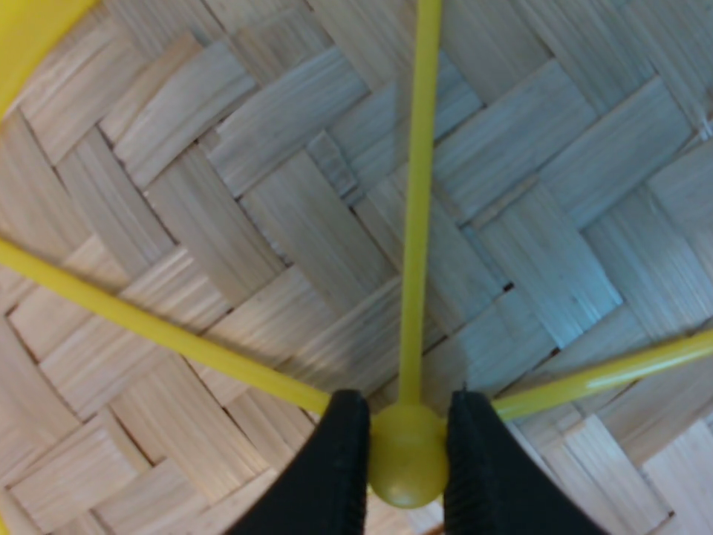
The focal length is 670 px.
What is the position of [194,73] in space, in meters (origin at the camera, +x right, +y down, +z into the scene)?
(-0.029, -0.034, 0.122)

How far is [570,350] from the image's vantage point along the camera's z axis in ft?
0.384

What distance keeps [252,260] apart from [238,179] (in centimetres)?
1.5

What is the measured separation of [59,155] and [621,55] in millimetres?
102

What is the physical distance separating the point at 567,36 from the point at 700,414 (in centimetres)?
7.1

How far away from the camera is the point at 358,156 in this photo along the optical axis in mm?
119

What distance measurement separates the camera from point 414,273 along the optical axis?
12.1 cm

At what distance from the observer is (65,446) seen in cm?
13.4

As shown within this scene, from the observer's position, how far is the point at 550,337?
117mm

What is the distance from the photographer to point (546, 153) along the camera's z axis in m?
0.114

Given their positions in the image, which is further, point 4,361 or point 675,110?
point 4,361

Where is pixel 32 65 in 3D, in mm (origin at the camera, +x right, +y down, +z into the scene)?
(-59, -37, 127)

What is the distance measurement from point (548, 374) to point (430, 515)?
3.4 cm

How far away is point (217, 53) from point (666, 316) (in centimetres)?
9.2

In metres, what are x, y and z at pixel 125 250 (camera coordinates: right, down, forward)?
(-0.043, -0.003, 0.127)

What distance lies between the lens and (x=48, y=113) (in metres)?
0.128

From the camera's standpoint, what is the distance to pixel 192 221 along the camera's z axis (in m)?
0.125

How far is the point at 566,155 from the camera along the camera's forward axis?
0.372ft
